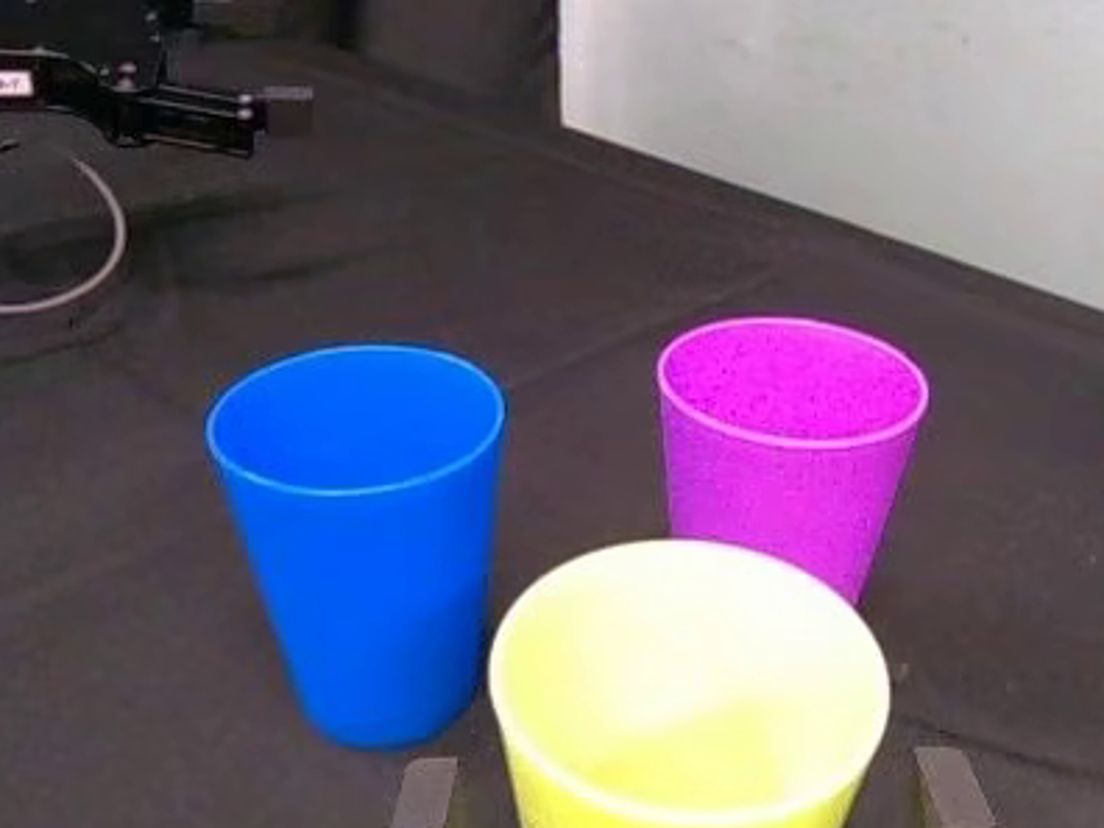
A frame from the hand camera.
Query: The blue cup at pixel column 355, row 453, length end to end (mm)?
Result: It's about 95 millimetres long.
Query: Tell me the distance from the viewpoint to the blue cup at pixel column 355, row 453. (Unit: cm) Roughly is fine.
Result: Estimated at 28 centimetres.
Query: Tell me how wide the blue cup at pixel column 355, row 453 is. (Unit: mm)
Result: roughly 51 millimetres
